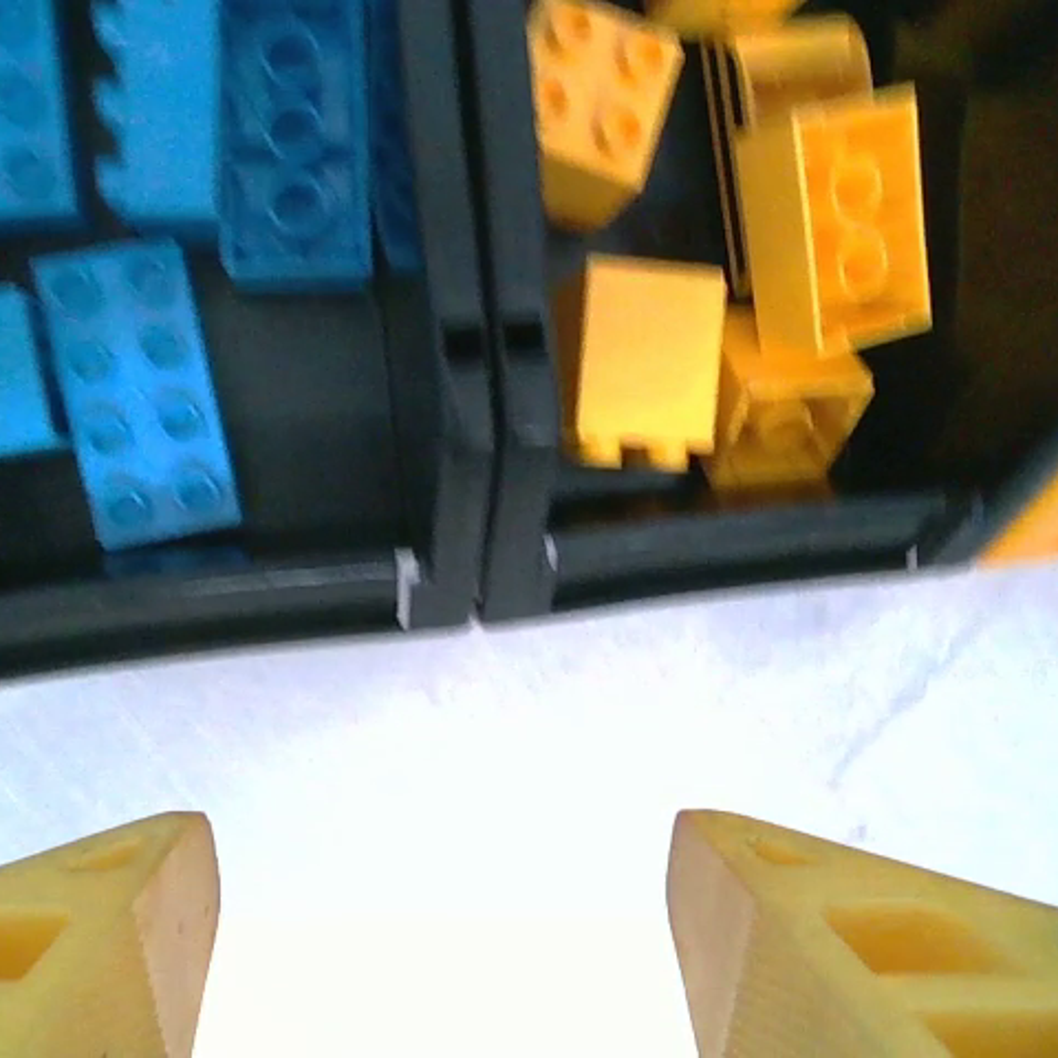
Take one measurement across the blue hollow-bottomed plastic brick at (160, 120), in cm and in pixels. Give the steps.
Physical size ~ 2.4 cm
Edge pixels: (104, 120), (219, 120)
Size in pixels = 219 - 104 = 115 px
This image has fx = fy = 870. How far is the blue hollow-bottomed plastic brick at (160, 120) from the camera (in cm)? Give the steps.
Depth = focal length * physical size / size in pixels = 870 * 2.4 / 115 = 18.2 cm
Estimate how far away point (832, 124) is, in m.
0.174
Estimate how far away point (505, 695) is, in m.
0.227
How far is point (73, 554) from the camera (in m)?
0.203
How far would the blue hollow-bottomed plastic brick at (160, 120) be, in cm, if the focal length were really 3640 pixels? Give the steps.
Depth = focal length * physical size / size in pixels = 3640 * 2.4 / 115 = 76.0 cm
